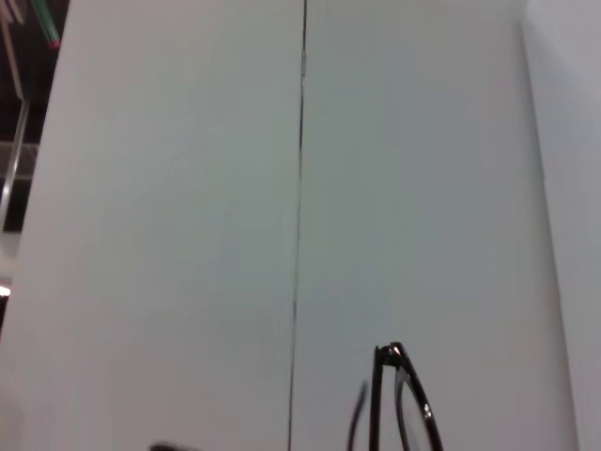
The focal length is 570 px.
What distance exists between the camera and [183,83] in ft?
2.92

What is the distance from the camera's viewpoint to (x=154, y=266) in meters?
0.79

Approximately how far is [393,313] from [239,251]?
230 mm

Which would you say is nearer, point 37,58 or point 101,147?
point 101,147

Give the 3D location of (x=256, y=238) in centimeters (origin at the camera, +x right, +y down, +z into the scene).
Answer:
(-7.1, 1.5, 80.6)

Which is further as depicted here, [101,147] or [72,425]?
[101,147]

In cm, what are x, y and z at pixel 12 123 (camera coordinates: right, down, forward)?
(-182.7, -64.5, 356.7)

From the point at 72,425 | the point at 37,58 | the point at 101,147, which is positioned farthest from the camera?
the point at 37,58

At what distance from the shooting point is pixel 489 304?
784 mm

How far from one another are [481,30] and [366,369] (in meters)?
0.58

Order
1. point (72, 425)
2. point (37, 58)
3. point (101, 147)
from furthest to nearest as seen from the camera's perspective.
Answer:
1. point (37, 58)
2. point (101, 147)
3. point (72, 425)

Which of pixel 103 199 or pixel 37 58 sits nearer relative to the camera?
pixel 103 199

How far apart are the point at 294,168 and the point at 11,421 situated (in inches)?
19.61

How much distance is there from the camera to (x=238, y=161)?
846 millimetres

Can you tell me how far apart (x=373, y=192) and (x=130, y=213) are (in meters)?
0.35

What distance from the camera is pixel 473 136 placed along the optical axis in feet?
2.85

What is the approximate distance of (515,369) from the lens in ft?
2.48

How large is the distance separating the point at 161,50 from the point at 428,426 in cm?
68.3

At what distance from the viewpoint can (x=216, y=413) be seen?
0.73 metres

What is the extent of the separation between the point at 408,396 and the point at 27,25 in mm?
3187

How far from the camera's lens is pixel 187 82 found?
0.89m

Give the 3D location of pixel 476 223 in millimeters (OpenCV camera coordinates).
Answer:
(245, -6, 823)

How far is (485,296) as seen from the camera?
788mm
